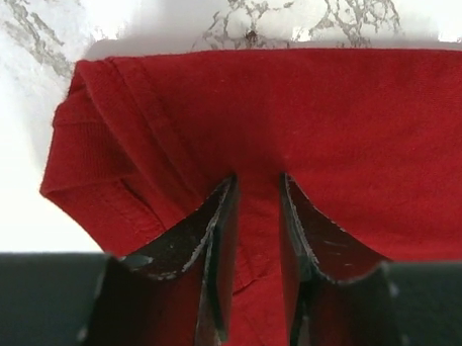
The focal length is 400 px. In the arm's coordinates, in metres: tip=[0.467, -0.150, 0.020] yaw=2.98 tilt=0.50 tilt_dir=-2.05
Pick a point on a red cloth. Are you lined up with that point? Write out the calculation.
Red cloth: pixel (438, 154)
Spot straight below the gripper: (256, 185)
Gap right in the picture: about 0.071 m
Gap up in the picture: about 0.008 m
Picture right, in the arm's axes = (cos(yaw), sin(yaw)) = (cos(2.98), sin(2.98)) = (-0.987, 0.161)
Picture up, in the arm's axes = (-sin(yaw), cos(yaw)) = (-0.161, -0.987)
Move = gap right * picture right + gap up * picture up = 0.071 * (-0.987, 0.161) + 0.008 * (-0.161, -0.987) = (-0.071, 0.004) m
Target = tip + move = (0.467, -0.150) + (-0.071, 0.004) = (0.396, -0.146) m
Length of the move = sqrt((-0.071)^2 + 0.004^2) = 0.071 m
Lined up (within 0.02 m)? 0.071 >= 0.02, so no
